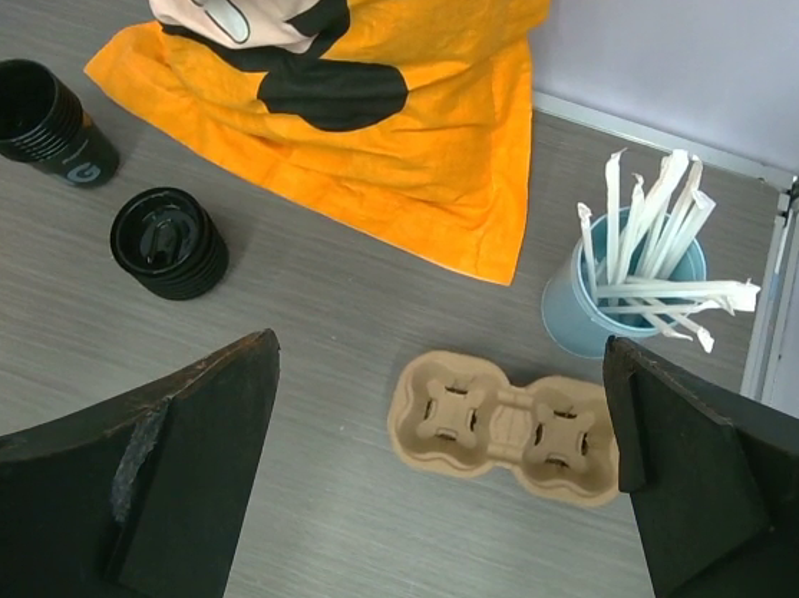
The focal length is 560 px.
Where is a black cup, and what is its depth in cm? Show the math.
Location: (46, 139)
Opposite edges: (33, 163), (65, 87)
Span in pixels = √((65 − 33)² + (163 − 87)²) = 82 px
Physical span ≈ 8.0 cm
Depth = focal length × physical span / span in pixels = 560 × 8.0 / 82 = 54.6 cm
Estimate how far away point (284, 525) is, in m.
0.533
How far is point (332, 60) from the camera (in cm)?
46.8
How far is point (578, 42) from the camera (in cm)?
58.7
